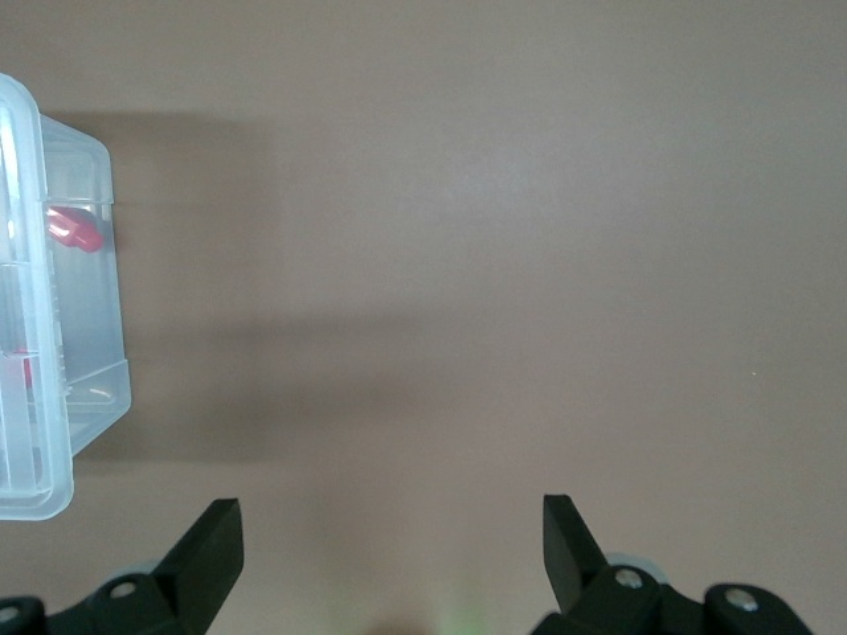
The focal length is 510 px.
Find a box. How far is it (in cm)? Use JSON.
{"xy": [81, 389], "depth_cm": 54.8}
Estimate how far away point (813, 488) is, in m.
0.65
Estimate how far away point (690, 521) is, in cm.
65.6
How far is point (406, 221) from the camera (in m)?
0.60
